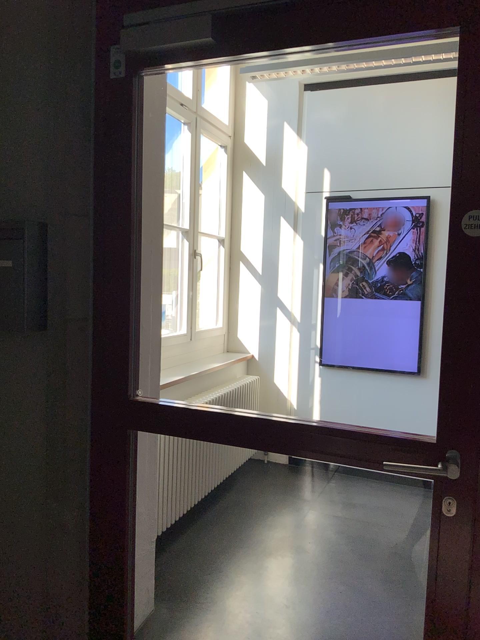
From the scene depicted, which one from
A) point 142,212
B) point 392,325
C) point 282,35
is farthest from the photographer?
point 392,325

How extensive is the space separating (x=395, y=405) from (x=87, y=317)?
2.86 metres

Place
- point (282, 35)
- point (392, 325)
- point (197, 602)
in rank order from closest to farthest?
point (282, 35), point (197, 602), point (392, 325)

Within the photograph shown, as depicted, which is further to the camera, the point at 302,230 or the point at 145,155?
the point at 302,230

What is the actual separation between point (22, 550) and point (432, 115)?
3545mm

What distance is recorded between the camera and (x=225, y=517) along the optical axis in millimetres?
3279

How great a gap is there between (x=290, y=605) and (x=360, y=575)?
449 mm

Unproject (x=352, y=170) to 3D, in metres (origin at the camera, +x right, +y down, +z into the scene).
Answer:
(0.82, -1.09, 3.94)

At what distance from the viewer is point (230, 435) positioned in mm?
1487

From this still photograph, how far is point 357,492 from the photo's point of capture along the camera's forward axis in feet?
12.2

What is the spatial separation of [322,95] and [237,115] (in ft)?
2.20

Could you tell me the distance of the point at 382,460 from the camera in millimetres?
1276

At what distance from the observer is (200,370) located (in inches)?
149

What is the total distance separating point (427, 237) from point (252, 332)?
150 centimetres

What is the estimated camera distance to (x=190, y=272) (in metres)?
4.09

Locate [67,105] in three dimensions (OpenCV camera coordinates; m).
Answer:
(-0.49, -0.60, 1.52)

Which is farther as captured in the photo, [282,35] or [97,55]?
[97,55]

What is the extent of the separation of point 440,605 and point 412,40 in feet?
4.40

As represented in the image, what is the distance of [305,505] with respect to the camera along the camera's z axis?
11.4ft

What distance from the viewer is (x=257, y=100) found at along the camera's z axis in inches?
163

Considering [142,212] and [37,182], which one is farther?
[142,212]

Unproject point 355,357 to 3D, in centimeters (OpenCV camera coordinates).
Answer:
(85, 29, 397)

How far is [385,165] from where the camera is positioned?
383cm
